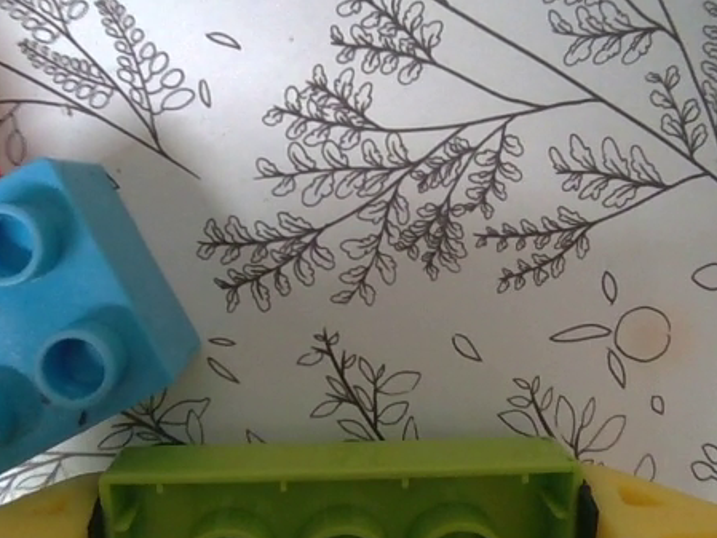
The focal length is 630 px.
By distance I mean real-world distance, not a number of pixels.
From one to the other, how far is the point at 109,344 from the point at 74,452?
0.035m

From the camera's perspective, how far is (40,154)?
0.089m

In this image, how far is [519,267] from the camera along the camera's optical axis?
3.78 inches

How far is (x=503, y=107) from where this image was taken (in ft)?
0.305

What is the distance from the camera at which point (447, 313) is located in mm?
96

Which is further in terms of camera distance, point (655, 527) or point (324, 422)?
point (324, 422)

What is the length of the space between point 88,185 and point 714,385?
0.323ft

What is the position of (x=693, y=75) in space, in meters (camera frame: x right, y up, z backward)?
(0.050, 0.029, -0.094)

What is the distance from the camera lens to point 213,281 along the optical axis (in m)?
0.093

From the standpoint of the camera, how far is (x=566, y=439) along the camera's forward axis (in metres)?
0.100

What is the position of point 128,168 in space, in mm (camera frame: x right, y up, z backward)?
(-34, 15, -90)

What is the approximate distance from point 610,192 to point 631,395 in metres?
0.032

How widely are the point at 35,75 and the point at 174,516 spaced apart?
66mm

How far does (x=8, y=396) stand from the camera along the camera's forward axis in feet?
0.239

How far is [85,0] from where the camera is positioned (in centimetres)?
8.7

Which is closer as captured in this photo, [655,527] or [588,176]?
[655,527]

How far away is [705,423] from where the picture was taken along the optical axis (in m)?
0.101

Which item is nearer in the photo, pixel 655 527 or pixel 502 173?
pixel 655 527

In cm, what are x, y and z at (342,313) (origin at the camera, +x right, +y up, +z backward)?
(-0.3, -0.7, -9.5)

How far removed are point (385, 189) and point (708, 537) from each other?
5.9 centimetres

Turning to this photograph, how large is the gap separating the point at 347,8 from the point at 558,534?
80mm
